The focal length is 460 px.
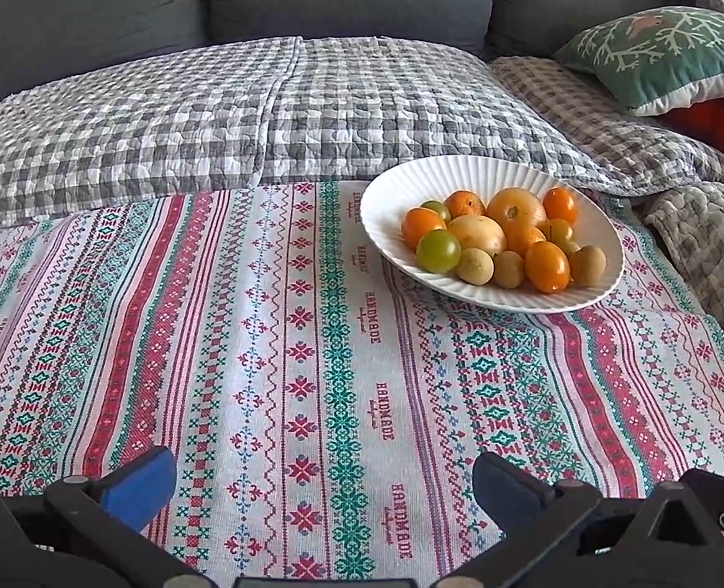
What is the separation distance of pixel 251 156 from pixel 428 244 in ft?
0.73

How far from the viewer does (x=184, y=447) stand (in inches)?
9.27

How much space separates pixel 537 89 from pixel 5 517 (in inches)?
31.75

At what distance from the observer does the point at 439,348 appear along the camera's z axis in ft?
0.96

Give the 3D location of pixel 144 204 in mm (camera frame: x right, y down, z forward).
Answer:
(-217, -96, 427)

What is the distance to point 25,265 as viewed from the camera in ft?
1.20

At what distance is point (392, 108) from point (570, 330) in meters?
0.30

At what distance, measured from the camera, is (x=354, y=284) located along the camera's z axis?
0.33m

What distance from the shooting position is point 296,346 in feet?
0.99

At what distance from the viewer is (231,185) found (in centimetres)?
43.8

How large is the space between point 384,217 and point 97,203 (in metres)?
0.30

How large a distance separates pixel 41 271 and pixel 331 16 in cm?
70.4

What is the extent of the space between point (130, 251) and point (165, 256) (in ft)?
0.12

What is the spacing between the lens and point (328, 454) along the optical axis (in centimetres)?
24.3

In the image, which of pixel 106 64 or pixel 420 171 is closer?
pixel 420 171

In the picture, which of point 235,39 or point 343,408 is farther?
point 235,39

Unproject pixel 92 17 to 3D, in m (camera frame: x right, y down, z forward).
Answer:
(-0.547, -0.614, 0.732)

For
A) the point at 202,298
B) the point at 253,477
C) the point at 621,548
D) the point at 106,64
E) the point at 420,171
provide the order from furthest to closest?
the point at 106,64 > the point at 420,171 > the point at 202,298 > the point at 253,477 > the point at 621,548

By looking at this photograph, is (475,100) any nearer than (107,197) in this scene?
No

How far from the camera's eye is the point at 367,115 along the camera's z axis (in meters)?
0.46

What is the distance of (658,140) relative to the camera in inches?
17.67

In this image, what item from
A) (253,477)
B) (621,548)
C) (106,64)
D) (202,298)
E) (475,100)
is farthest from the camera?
(106,64)

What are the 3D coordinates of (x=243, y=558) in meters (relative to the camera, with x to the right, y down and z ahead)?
(-0.057, 0.128, 0.193)
